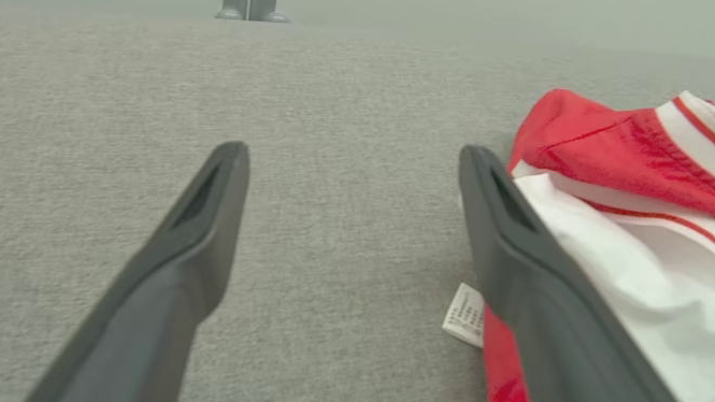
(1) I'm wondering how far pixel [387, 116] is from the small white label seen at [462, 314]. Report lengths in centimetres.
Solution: 14.4 centimetres
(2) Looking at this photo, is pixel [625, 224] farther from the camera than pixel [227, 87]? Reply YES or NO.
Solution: NO
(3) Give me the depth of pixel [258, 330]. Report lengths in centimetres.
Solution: 21.3 centimetres
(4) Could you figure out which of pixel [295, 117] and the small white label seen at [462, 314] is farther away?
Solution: Pixel [295, 117]
